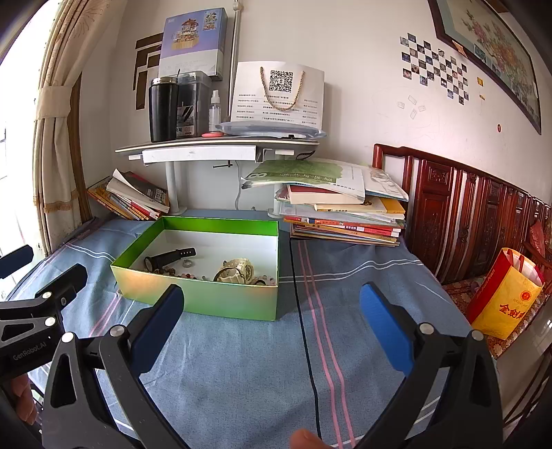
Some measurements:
- Please identify which of the surface at (x=421, y=281) and the surface at (x=383, y=338) is nearest the camera.
- The surface at (x=383, y=338).
- Say the depth of the surface at (x=395, y=383). (Unit: inches)
- 7.1 inches.
- Length of the straight line joining the surface at (x=395, y=383) and the surface at (x=114, y=316) (inches)?
- 17.0 inches.
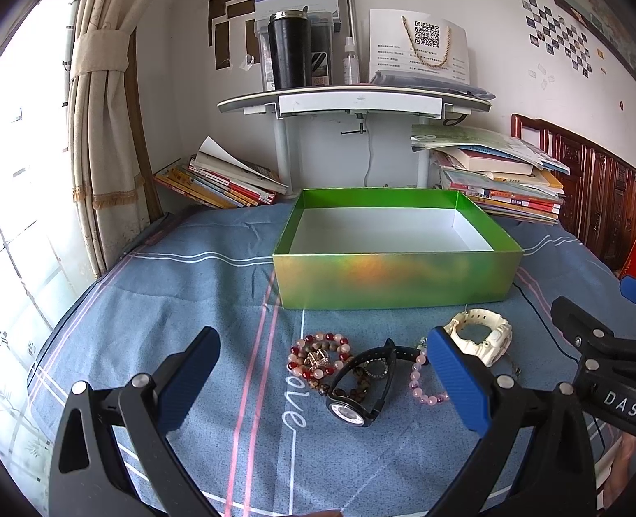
- Please identify which of the surface at (x=433, y=82) and the surface at (x=517, y=213) is nearest the camera.
- The surface at (x=433, y=82).
- Say the depth of the surface at (x=295, y=164). (Unit: inches)
- 25.3 inches.
- Length of the straight line joining the surface at (x=196, y=220) and the surface at (x=433, y=82) (inches)?
- 21.7 inches.
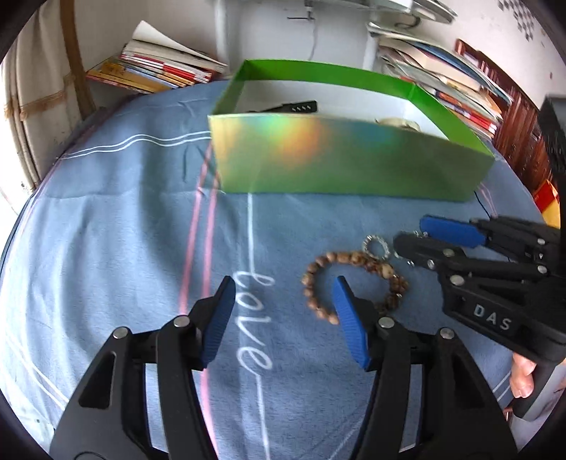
- Please identify which of the surface at (x=294, y=156) and the surface at (x=171, y=142) is nearest the camera.
- The surface at (x=294, y=156).
- Say the depth of the surface at (x=240, y=215). (Unit: inches)
- 6.6 inches.
- Length of the straight line joining the surface at (x=240, y=215) and the surface at (x=171, y=142) (inches)?
- 6.0 inches.
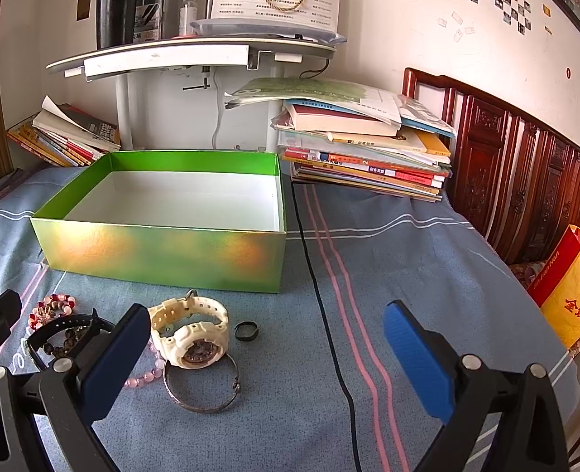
- Please identify which of the surface at (x=362, y=439) and the surface at (x=373, y=24) is nearest the camera.
- The surface at (x=362, y=439).
- Say the depth of the surface at (x=302, y=216). (Unit: inches)
- 15.5 inches.
- Length of the straight line joining the surface at (x=373, y=24) and the surface at (x=309, y=444) (inches)?
- 29.7 inches.
